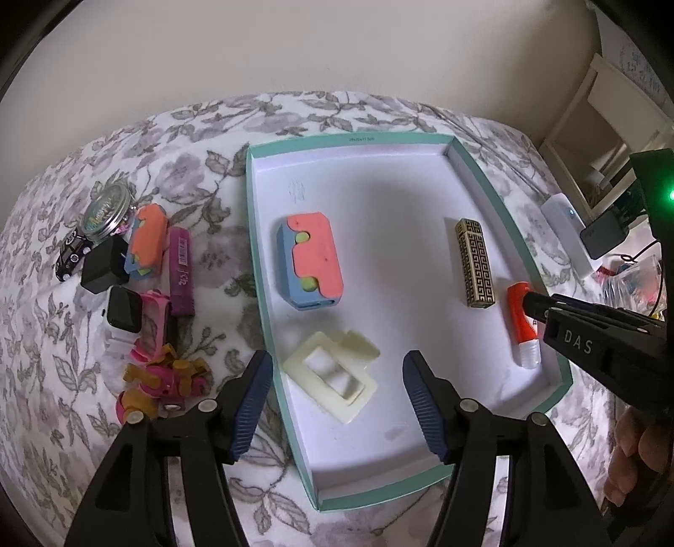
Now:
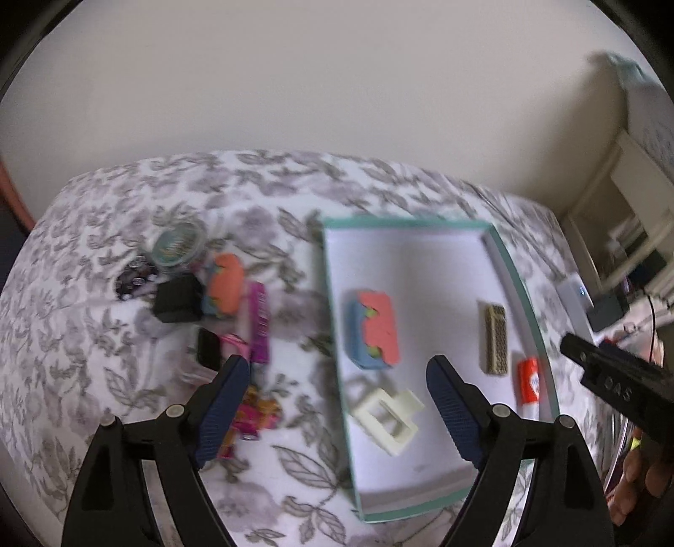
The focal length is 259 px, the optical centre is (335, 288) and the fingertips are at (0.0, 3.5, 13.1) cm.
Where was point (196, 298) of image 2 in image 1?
[120, 259]
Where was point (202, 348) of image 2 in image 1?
[113, 308]
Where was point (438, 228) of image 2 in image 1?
[388, 144]
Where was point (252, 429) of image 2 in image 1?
[174, 397]
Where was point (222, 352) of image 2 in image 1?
[144, 311]
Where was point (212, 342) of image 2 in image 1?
[134, 303]
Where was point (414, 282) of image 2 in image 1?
[361, 202]
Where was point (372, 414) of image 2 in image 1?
[312, 368]
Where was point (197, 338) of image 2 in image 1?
[109, 297]
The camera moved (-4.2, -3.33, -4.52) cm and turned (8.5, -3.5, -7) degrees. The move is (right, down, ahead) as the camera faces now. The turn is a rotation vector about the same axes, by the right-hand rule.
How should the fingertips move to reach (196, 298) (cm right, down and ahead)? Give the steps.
In image 1: (120, 259)
Lens distortion: too large to triangulate
Depth ~ 23.0 cm
Right of the camera ~ -13.8 cm
Down from the camera ~ 1.0 cm
From the fingertips = (right, down, depth) - fingertips = (-13.8, 1.0, 23.0) - (0.0, 3.5, 13.1) = (-13.8, -2.5, 9.9) cm
Is that point where the fingertips would close? no
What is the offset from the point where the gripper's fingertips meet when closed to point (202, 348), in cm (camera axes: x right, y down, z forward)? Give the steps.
In image 1: (113, 308)
Lens distortion: too large to triangulate
Depth ~ 18.7 cm
Right of the camera ~ -10.9 cm
Down from the camera ~ 4.8 cm
From the fingertips = (right, down, depth) - fingertips = (-10.9, 4.8, 18.7) - (0.0, 3.5, 13.1) = (-10.9, 1.3, 5.6) cm
Is that point where the fingertips would close? no
